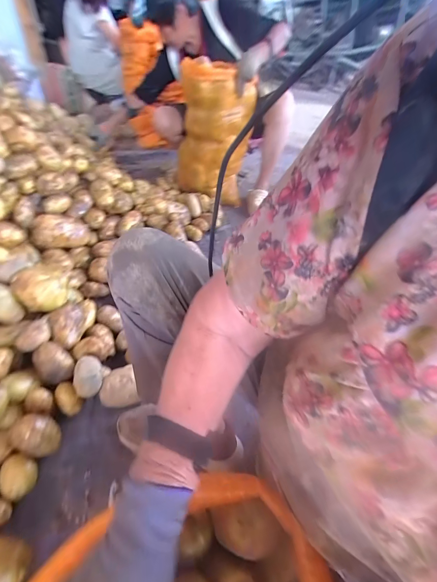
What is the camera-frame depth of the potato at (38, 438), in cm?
53.7
